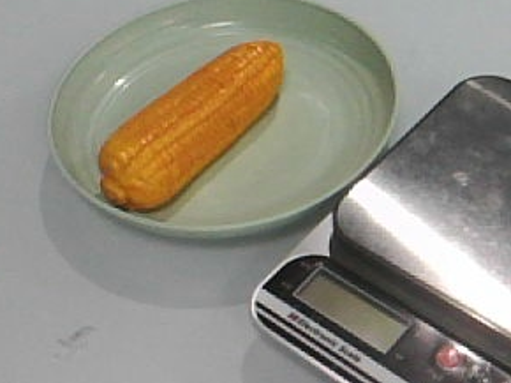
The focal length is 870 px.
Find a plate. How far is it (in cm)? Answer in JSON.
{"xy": [328, 122], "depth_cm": 50.0}
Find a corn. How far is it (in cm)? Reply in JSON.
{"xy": [164, 147], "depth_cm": 44.5}
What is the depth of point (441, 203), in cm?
41.5
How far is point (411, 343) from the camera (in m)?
0.38
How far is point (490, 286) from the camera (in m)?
0.38
